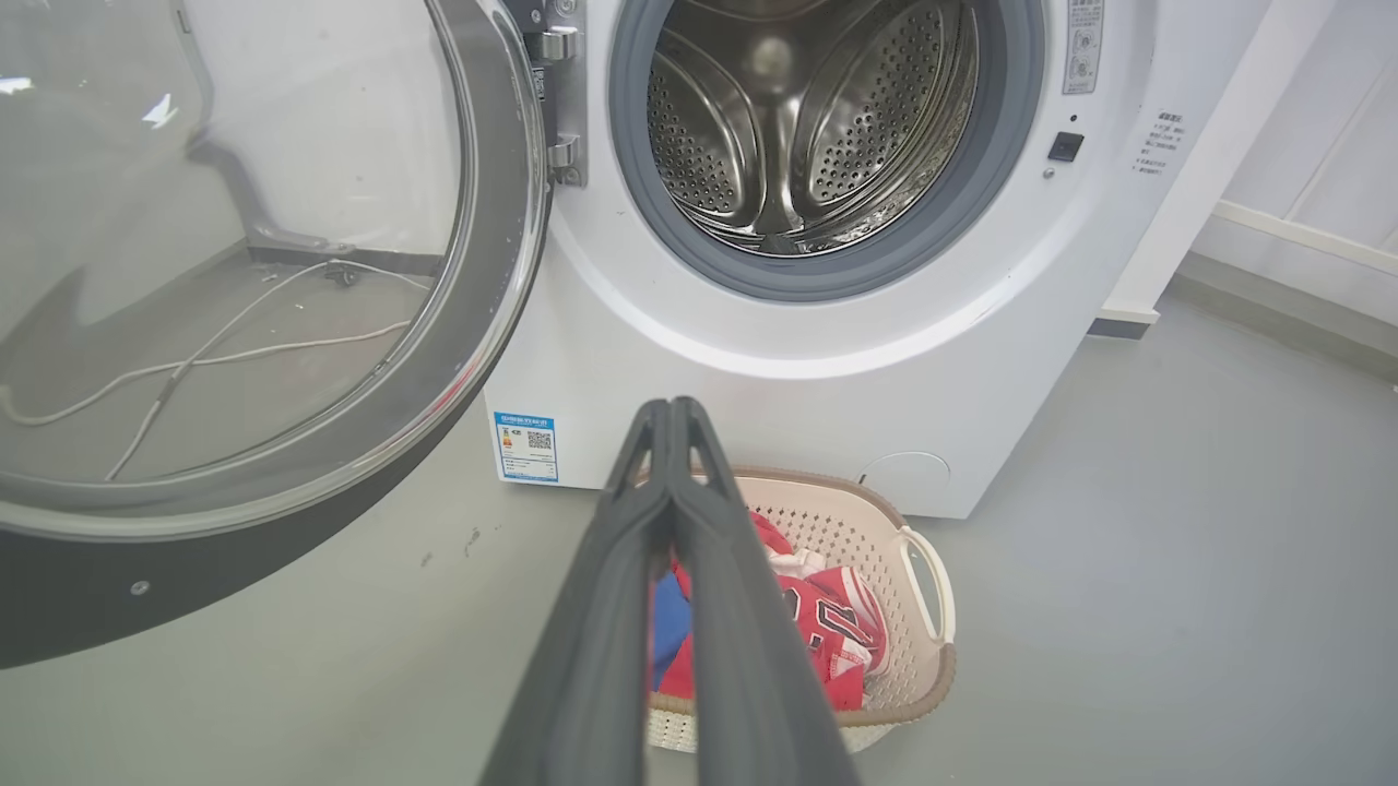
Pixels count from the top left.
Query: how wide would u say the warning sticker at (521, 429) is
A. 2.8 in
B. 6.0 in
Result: A
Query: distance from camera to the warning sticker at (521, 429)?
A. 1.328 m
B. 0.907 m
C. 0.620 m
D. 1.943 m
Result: C
